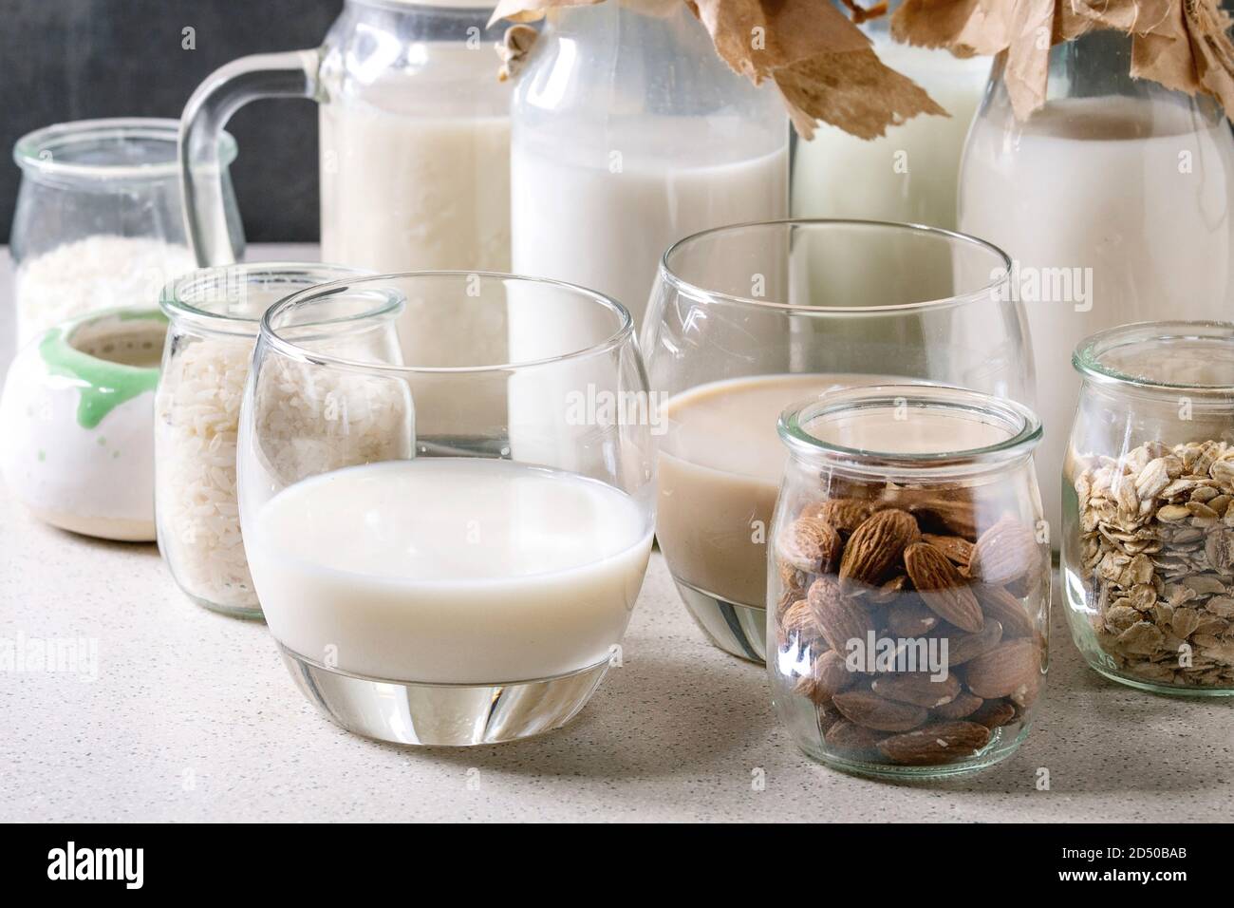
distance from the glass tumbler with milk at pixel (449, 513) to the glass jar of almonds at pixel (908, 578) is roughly 0.099m
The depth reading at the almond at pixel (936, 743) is 0.540m.
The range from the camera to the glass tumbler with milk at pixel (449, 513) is 0.542m.
